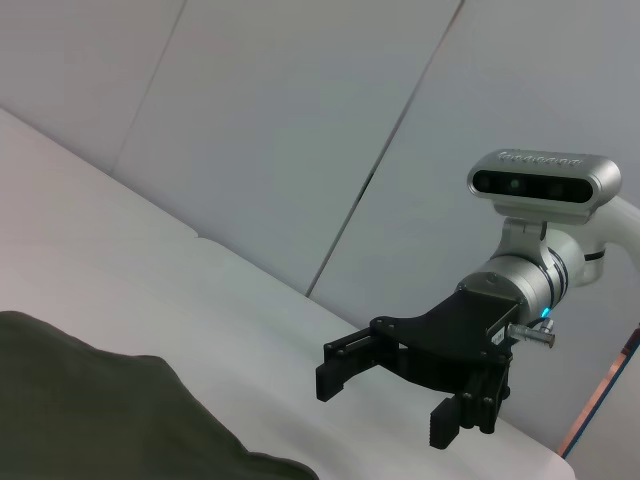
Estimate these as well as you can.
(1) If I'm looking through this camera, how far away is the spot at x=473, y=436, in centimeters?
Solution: 68.1 cm.
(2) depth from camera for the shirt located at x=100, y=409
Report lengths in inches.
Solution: 15.4 in.
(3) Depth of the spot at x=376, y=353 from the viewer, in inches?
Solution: 16.3 in.
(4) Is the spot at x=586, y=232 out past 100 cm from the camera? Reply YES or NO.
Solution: NO.
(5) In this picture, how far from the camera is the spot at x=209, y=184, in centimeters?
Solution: 93.4 cm.
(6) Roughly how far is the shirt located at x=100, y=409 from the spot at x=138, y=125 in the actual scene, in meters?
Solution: 0.657 m.
